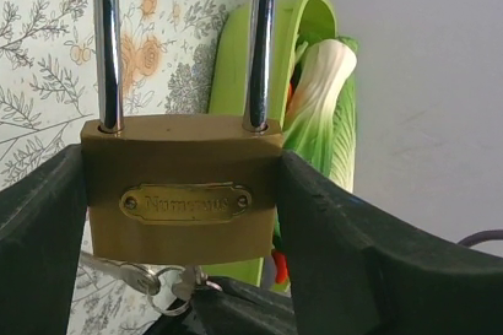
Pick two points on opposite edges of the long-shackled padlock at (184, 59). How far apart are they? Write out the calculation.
Physical size ≈ 4.6 cm
Edges: (97, 59), (270, 59)
Apparent size = 270 - 97 = 173 px
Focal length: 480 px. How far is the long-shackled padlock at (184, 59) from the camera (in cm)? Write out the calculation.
Depth = focal length × physical size / apparent size = 480 × 4.6 / 173 = 12.8 cm
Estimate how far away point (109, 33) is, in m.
0.127
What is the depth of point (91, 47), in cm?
28.5
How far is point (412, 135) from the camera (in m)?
0.629
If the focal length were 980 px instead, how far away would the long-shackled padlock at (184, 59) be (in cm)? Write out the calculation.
Depth = focal length × physical size / apparent size = 980 × 4.6 / 173 = 26.1 cm
